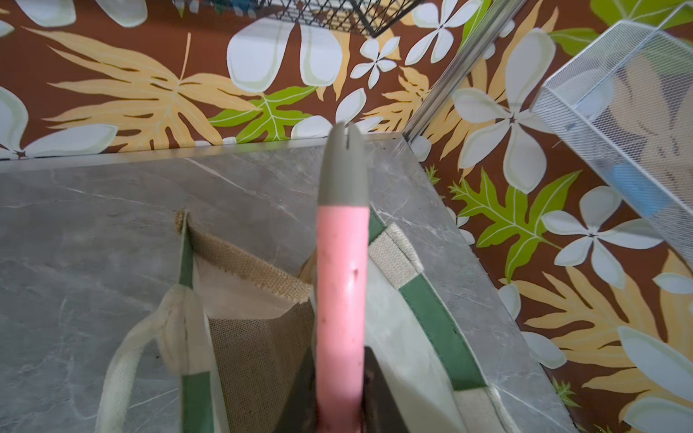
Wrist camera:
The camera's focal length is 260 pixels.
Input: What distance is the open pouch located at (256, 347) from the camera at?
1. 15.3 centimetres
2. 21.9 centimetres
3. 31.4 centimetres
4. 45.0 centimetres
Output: 3
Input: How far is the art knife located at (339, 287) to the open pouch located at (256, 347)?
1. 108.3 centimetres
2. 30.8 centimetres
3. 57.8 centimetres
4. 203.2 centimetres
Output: 2
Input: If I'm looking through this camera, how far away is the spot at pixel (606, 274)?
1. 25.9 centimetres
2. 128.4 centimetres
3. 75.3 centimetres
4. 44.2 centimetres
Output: 4
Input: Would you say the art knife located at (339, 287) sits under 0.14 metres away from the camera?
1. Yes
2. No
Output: 1
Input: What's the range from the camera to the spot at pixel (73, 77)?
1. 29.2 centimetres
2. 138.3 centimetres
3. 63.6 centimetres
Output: 1
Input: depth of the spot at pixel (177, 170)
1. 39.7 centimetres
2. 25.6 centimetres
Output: 1
